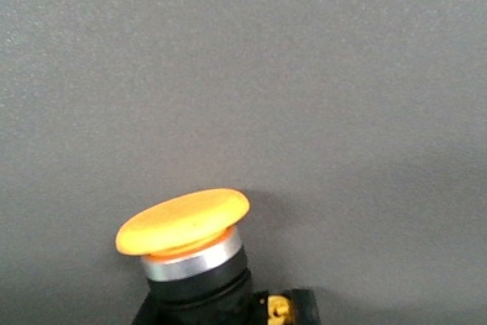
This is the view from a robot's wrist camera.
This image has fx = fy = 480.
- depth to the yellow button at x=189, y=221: 13.2 cm
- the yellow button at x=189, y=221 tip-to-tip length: 3.9 cm
